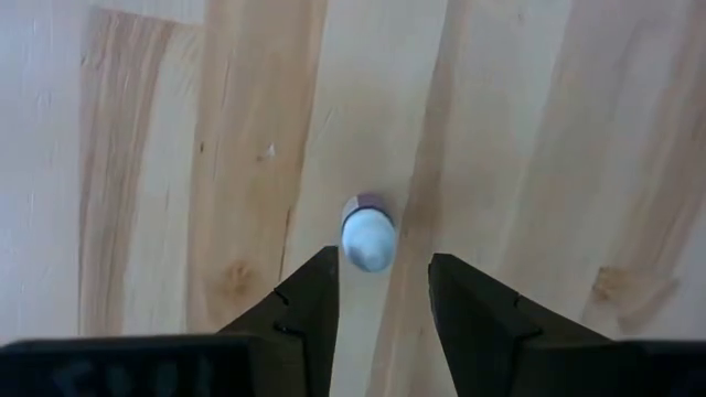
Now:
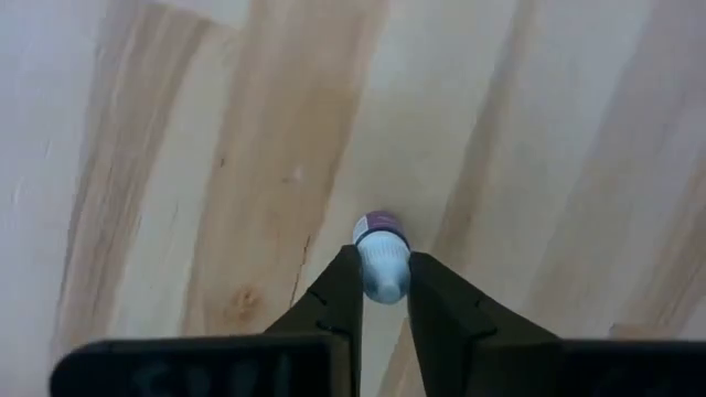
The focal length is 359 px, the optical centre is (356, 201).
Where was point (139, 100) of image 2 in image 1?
[123, 101]
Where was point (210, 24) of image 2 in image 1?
[174, 25]
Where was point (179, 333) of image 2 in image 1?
[184, 309]
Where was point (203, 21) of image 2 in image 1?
[168, 23]
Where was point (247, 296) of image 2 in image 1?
[240, 270]
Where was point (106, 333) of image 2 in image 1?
[121, 313]
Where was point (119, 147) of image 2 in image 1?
[111, 144]
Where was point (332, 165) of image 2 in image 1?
[301, 141]
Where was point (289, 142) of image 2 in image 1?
[259, 123]
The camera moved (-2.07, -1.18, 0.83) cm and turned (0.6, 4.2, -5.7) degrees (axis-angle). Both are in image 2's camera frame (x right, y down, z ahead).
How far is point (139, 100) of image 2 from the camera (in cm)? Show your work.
Match in image 1: (123, 101)
Lens distortion: small
Without the rotation = (123, 101) rotated by (-0.6, -4.2, 5.7) degrees = (96, 75)
Parallax in x = 96 − 139 = -43 px
Pixels from centre = 96 − 356 = -260 px
Depth = (focal length × move right − pixels from centre × move ahead) / parallax = (359 × (-2.07) − (-260) × 0.83) / (-43) = (-743.13 − (-215.8)) / (-43) = -527.33 / (-43) = 12.3 cm
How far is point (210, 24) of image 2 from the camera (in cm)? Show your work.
Match in image 1: (174, 25)
Lens distortion: small
Without the rotation = (174, 25) rotated by (-0.6, -4.2, 5.7) degrees = (160, 4)
Parallax in x = 160 − 210 = -50 px
Pixels from centre = 160 − 356 = -196 px
Depth = (focal length × move right − pixels from centre × move ahead) / parallax = (359 × (-2.07) − (-196) × 0.83) / (-50) = (-743.13 − (-162.68)) / (-50) = -580.45 / (-50) = 11.6 cm
